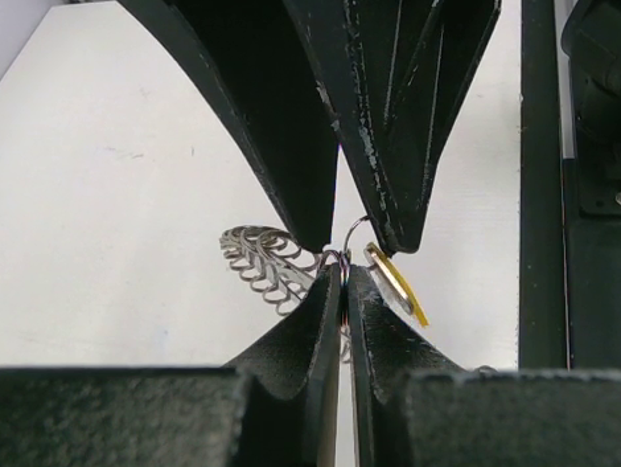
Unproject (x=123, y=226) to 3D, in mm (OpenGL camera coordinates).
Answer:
(-193, 7, -552)

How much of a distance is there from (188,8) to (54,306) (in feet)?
1.523

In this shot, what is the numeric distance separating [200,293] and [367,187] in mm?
376

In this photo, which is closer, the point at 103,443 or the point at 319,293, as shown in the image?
the point at 103,443

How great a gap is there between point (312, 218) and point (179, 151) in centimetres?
45.3

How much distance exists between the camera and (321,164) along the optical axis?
16.9cm

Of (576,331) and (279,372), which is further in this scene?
(576,331)

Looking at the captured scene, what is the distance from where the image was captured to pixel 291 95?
15.7cm

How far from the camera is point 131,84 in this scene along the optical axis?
672mm

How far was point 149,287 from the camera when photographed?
504 mm

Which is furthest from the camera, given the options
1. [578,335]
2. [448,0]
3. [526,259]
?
[526,259]

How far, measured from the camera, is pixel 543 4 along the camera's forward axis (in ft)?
1.843

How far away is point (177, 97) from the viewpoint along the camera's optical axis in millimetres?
636

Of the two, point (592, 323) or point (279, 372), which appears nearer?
point (279, 372)

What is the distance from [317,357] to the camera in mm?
83

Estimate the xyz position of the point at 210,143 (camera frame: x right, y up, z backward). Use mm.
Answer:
(-109, 99, -580)

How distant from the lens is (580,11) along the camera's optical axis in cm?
36.2

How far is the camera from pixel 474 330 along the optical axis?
404 mm

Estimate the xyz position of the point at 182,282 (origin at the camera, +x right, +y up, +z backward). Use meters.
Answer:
(-0.118, -0.045, -0.497)

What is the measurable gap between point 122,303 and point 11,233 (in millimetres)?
186

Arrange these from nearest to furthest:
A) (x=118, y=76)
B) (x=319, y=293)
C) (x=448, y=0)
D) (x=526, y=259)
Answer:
1. (x=319, y=293)
2. (x=448, y=0)
3. (x=526, y=259)
4. (x=118, y=76)

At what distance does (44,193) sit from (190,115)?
0.615ft

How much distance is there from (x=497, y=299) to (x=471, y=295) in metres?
0.021
